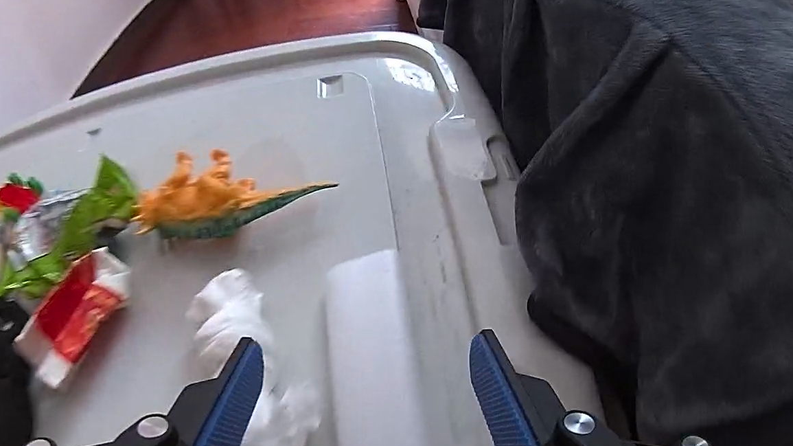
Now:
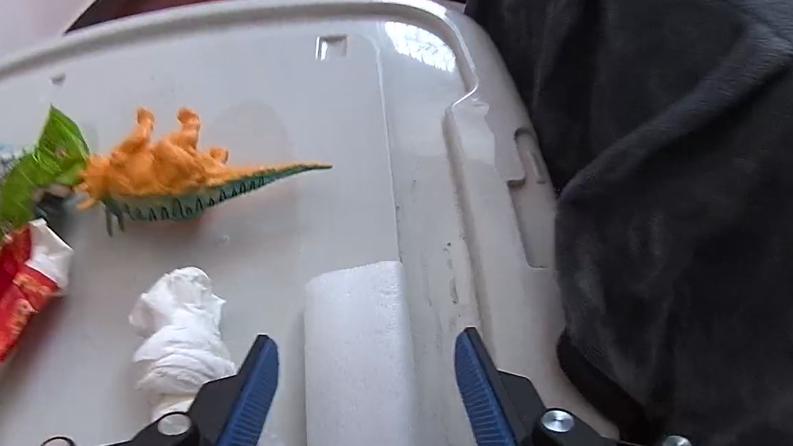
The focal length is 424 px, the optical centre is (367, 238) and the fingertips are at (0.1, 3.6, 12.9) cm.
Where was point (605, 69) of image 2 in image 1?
[551, 78]
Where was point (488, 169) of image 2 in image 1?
[465, 173]
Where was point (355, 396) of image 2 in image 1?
[367, 357]
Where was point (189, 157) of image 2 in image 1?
[225, 187]
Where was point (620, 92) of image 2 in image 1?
[561, 95]
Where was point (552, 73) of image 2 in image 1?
[510, 86]
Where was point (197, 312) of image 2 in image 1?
[242, 301]
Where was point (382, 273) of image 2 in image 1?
[384, 259]
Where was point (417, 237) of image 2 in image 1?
[411, 233]
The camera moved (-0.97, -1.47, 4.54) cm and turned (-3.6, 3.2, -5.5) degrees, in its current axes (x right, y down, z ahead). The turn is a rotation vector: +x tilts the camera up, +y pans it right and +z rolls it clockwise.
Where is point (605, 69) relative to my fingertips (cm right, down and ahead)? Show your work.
In image 1: (551, 78)
Lens distortion: too large to triangulate
Estimated depth ≈ 15.2 cm
Right of the camera ≈ 10.4 cm
Down from the camera ≈ -7.4 cm
From the fingertips = (right, down, depth) - fingertips = (10.4, -7.4, 15.2) - (0.1, 3.6, 12.9) = (10.3, -11.0, 2.3) cm
Between the fingers? no
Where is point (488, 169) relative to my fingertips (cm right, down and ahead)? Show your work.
In image 1: (465, 173)
Lens distortion: small
Corrected for the turn = (465, 173) rotated by (3.6, -3.2, 5.5) degrees = (448, 155)
Shift in x = 448 - 488 = -40 px
Pixels from centre = 448 - 367 = 81 px
Depth = (focal length · move right - pixels from centre · move ahead) / shift = (424 · (-0.97) - 81 · 4.54) / (-40) = (-411.28 - 367.74) / (-40) = -779.02 / (-40) = 19.5 cm
Right of the camera ≈ 5.8 cm
Down from the camera ≈ -3.3 cm
From the fingertips = (right, down, depth) - fingertips = (5.8, -3.3, 19.5) - (0.1, 3.6, 12.9) = (5.7, -6.9, 6.6) cm
Between the fingers? no
